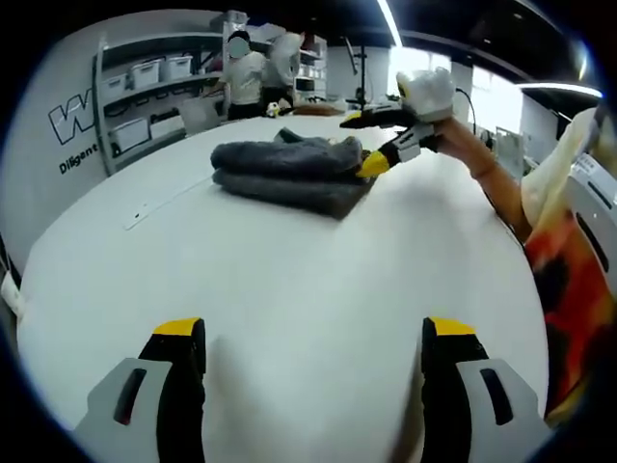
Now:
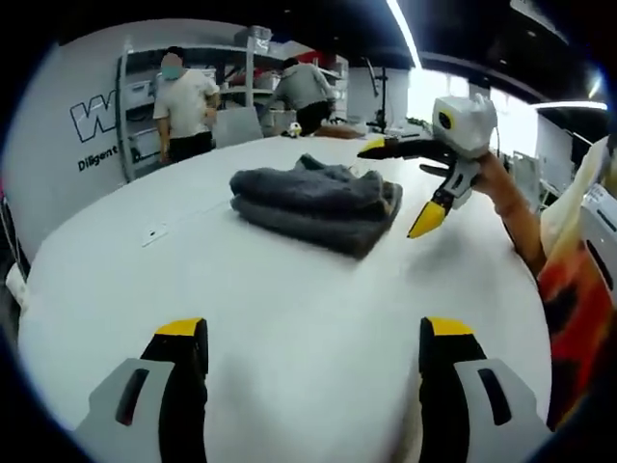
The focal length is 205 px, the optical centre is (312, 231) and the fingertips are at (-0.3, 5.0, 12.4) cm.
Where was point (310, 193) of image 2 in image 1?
[288, 160]
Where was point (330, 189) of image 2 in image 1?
[307, 154]
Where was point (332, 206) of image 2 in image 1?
[310, 171]
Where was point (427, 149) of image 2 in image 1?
[398, 118]
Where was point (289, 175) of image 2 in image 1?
[268, 144]
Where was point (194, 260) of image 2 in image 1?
[179, 235]
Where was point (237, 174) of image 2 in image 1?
[218, 147]
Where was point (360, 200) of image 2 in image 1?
[337, 164]
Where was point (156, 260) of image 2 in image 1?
[142, 240]
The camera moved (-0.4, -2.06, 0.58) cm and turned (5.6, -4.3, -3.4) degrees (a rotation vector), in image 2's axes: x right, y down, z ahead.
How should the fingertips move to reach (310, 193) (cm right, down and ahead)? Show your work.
In image 1: (288, 160)
Lens distortion: too large to triangulate
Depth ~ 26.3 cm
Right of the camera = (x - centre x) * depth / focal length = (310 - 312) * 26.3 / 205 = -0.3 cm
Down from the camera = (y - centre y) * depth / focal length = (193 - 231) * 26.3 / 205 = -4.9 cm
Offset = (right, down, depth) - fingertips = (-0.3, -4.9, 26.3) - (-0.3, 5.0, 12.4) = (0.0, -9.9, 13.9) cm
Is that point where the fingertips would close? no
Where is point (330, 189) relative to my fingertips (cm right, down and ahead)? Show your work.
In image 1: (307, 154)
Lens distortion: too large to triangulate
Depth ~ 25.9 cm
Right of the camera = (x - centre x) * depth / focal length = (330 - 312) * 25.9 / 205 = 2.3 cm
Down from the camera = (y - centre y) * depth / focal length = (189 - 231) * 25.9 / 205 = -5.3 cm
Offset = (right, down, depth) - fingertips = (2.3, -5.3, 25.9) - (-0.3, 5.0, 12.4) = (2.6, -10.3, 13.5) cm
Is that point where the fingertips would close? no
